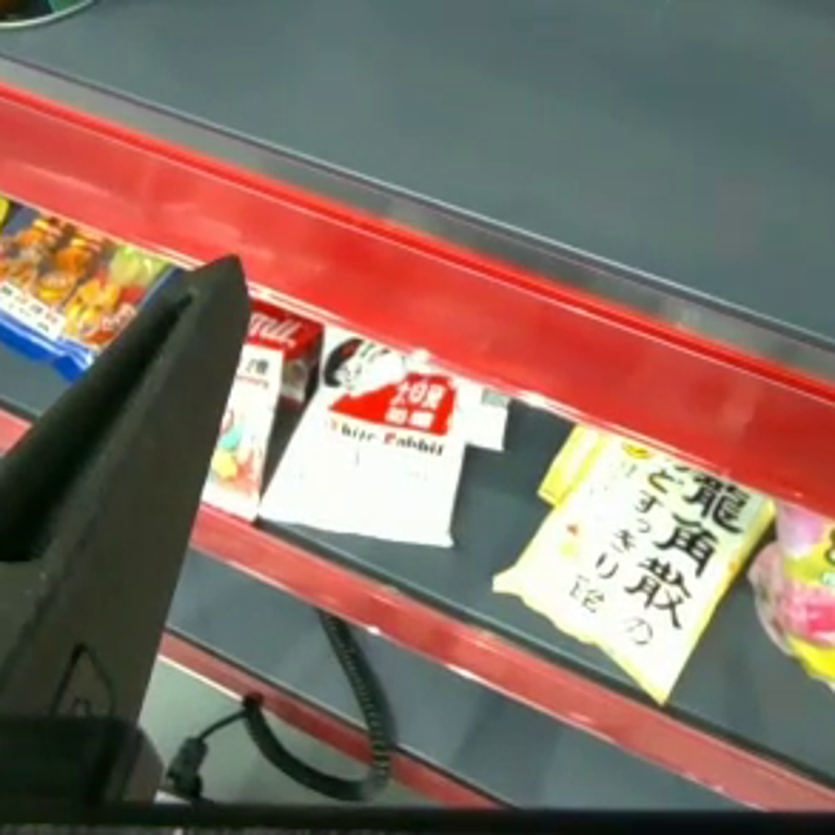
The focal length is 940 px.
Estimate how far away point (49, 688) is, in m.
0.07
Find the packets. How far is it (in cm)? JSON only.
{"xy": [391, 437], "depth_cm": 65.8}
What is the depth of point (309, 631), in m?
1.02
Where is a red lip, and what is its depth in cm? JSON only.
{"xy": [534, 309], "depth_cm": 26.4}
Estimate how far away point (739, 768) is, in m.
0.59
